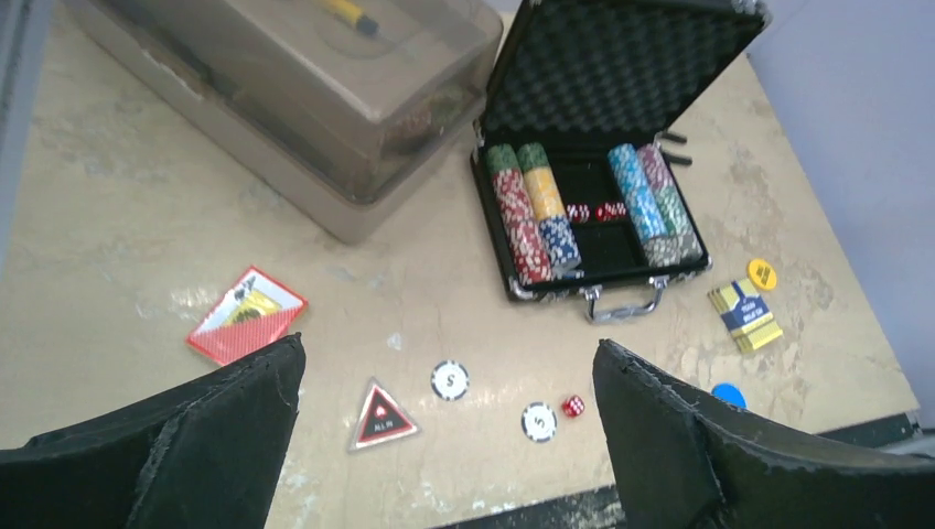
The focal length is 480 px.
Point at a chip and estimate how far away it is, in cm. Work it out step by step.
Pixel: (449, 374)
Edge pixels: (450, 360), (450, 400)
Span in pixels = 400 - 360 = 40 px
Physical span ~ 4.0 cm
Depth = focal length * physical span / span in pixels = 480 * 4.0 / 40 = 48.0 cm
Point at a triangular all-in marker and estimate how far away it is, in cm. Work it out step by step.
Pixel: (384, 423)
Edge pixels: (360, 414), (417, 432)
Span in pixels = sqrt((417 - 360)**2 + (432 - 414)**2) = 60 px
Physical span ~ 5.7 cm
Depth = focal length * physical span / span in pixels = 480 * 5.7 / 60 = 45.6 cm
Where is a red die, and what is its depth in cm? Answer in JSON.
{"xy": [572, 407], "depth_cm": 51.0}
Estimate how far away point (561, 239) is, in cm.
55.2
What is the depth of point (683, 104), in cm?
64.1
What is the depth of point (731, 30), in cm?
52.6
